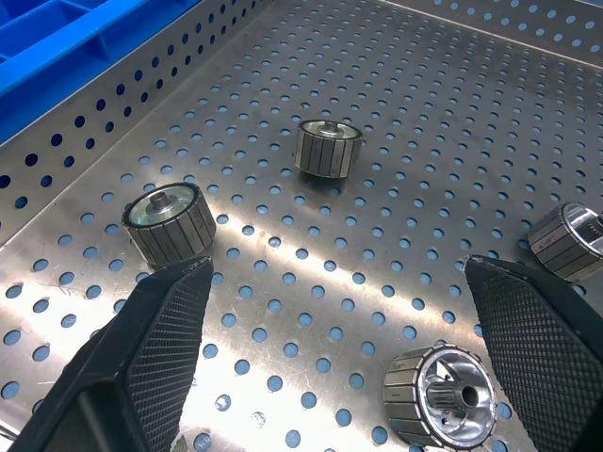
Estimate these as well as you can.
Query: Estimate how far from the lens the roller at column 441, row 394 is.
Result: 5.4 inches
Query: Based on this photo, what's the distance between the roller at column 441, row 394 and point column 380, row 129?
Result: 7.3 inches
Query: Which is nearest the camera out of point column 256, row 308 and point column 345, row 138?
Result: point column 256, row 308
Query: Under 3 inches from the camera, point column 273, row 396? Yes or no?
Result: no
Query: Tell me the distance from the viewpoint to point column 296, row 216.
Result: 8.5 inches
Query: Find out if point column 380, row 129 is farther than 7 inches from the camera
Yes or no?
Result: yes
Query: Compare the depth of point column 558, row 435 and point column 515, row 157; which is closer to the camera?
Result: point column 558, row 435
